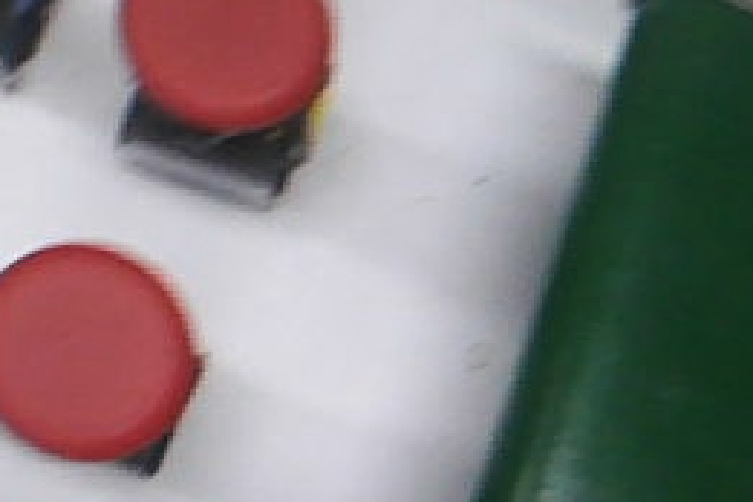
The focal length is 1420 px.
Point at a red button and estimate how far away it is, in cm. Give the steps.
Position in the image: (226, 21)
Opposite edges: (122, 27), (330, 27)
Apparent size = 330 − 122 = 208 px
Real size ≈ 3.6 cm
Depth = focal length × real size ÷ apparent size = 1420 × 3.6 ÷ 208 = 24.6 cm
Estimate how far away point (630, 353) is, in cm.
25.2
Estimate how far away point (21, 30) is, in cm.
29.6
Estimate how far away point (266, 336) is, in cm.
31.6
